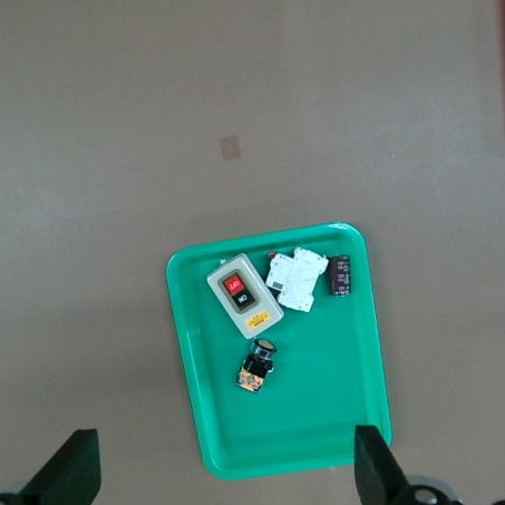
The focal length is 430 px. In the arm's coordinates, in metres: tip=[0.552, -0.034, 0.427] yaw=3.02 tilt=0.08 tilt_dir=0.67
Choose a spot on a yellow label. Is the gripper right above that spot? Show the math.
Yellow label: at (259, 318)
Spot straight below the gripper: (266, 273)
Error right in the picture: about -0.009 m
Error up in the picture: about -0.051 m
Picture right, in the arm's axes = (cos(yaw), sin(yaw)) = (cos(3.02), sin(3.02)) = (-0.993, 0.121)
Picture up, in the arm's axes = (-sin(yaw), cos(yaw)) = (-0.121, -0.993)
Move = error right * picture right + error up * picture up = -0.009 * (-0.993, 0.121) + (-0.051) * (-0.121, -0.993) = (0.015, 0.050) m
New position = tip + move = (0.552, -0.034) + (0.015, 0.050) = (0.567, 0.016) m
Distance to move = sqrt(0.015^2 + 0.050^2) = 0.052 m
Lined up (within 0.02 m)? 0.052 >= 0.02, so no
